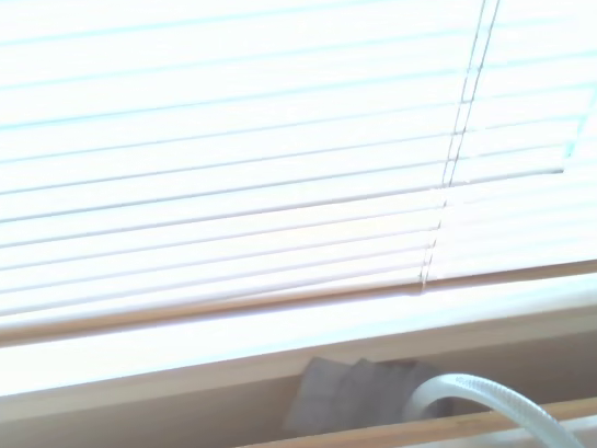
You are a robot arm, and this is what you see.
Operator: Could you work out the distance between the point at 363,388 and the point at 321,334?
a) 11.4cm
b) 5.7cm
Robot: b)
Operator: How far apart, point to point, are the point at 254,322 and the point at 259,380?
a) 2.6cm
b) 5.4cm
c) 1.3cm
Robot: b)
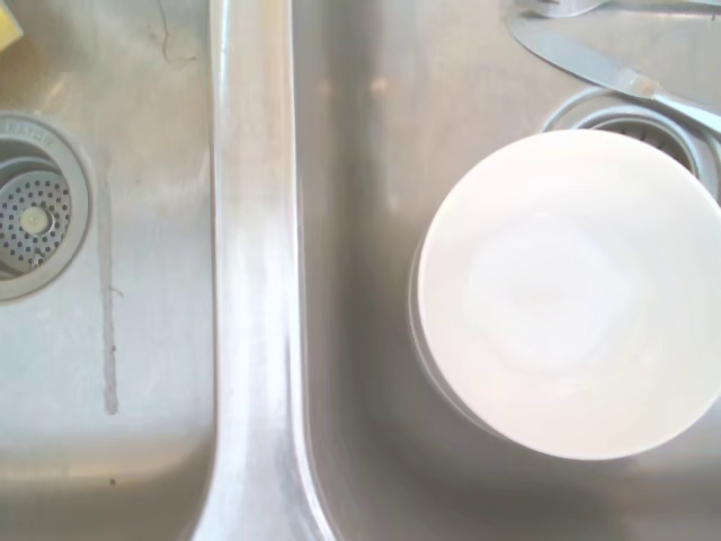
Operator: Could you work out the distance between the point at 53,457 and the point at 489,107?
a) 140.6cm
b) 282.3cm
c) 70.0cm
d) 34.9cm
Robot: d)
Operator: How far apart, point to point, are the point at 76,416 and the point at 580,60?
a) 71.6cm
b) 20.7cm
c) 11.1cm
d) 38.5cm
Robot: d)
